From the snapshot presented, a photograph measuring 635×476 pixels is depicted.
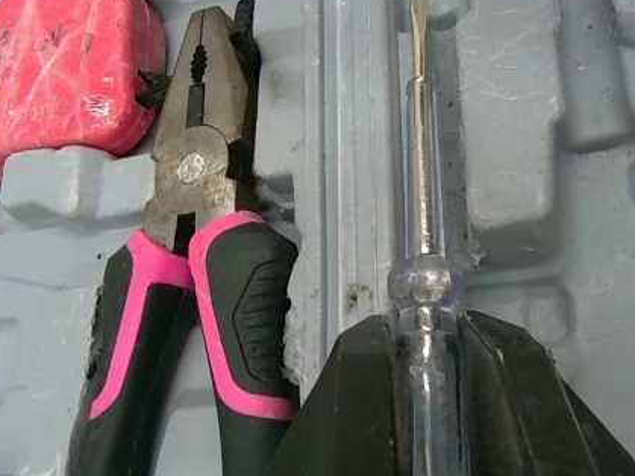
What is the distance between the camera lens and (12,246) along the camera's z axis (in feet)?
0.564

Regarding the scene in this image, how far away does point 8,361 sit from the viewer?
0.163m

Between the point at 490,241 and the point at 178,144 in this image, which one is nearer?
the point at 490,241

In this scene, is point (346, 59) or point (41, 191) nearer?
point (346, 59)

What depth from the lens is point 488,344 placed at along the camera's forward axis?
0.265 feet

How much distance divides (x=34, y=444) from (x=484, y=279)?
0.105 meters

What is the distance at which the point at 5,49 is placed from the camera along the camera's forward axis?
177 millimetres

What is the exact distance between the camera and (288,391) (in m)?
0.115

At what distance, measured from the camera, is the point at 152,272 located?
5.23 inches

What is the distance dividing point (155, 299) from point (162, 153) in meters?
0.036

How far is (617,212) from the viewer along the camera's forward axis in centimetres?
11.1

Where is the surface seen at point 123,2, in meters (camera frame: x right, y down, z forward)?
(-0.050, -0.061, 0.166)

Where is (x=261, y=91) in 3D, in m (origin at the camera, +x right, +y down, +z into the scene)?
(-0.012, -0.033, 0.140)

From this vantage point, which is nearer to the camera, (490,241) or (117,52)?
(490,241)

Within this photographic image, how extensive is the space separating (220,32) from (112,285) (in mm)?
65

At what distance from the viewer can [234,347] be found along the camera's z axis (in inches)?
4.60

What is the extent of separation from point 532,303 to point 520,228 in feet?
0.051
